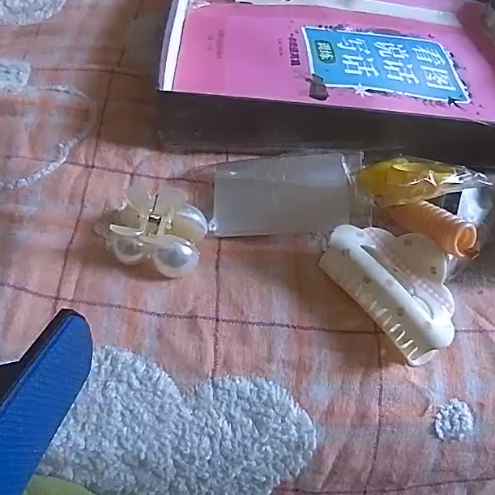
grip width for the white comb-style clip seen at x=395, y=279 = 46 millimeters.
